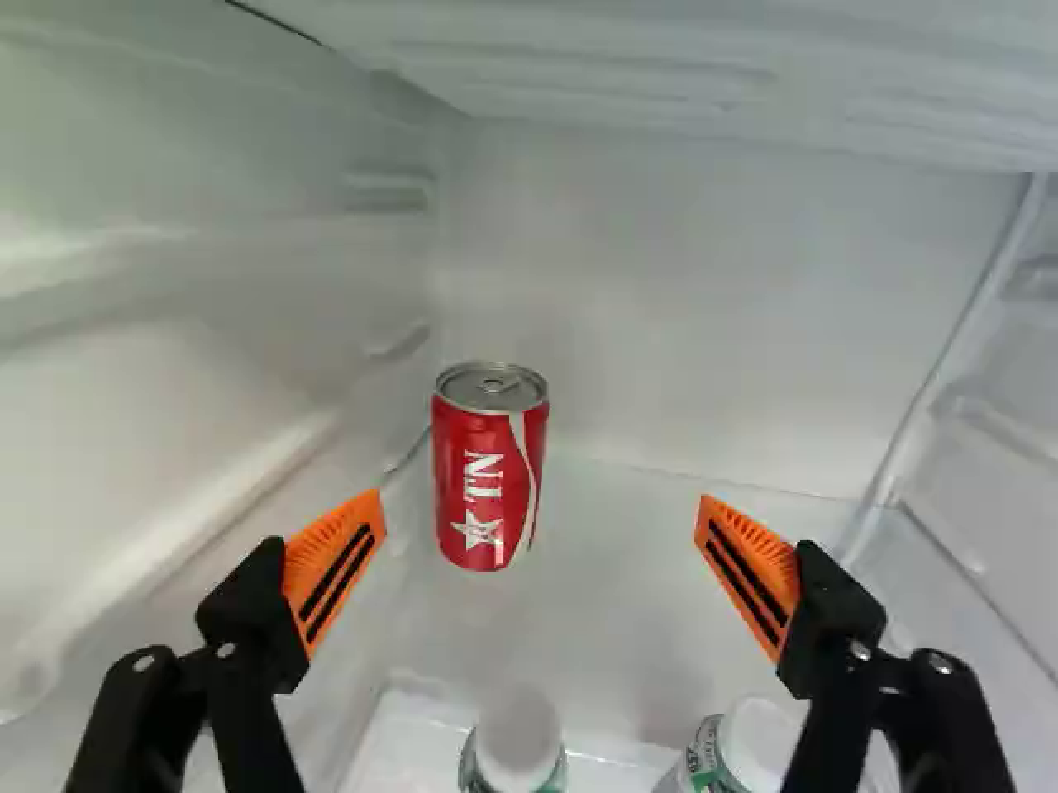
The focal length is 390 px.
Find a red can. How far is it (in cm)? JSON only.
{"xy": [490, 405], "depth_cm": 17.5}
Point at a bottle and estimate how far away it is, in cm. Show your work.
Location: (513, 752)
Endpoints: (468, 739), (561, 739)
Size in pixels = 561 − 468 = 93 px
Actual size ≈ 4.3 cm
Distance from the camera = focal length × actual size ÷ size in pixels = 390 × 4.3 ÷ 93 = 18.0 cm
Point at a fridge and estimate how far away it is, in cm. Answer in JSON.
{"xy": [757, 223], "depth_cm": 25.3}
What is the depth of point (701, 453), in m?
0.323
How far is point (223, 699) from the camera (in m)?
0.087
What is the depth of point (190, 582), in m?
0.132
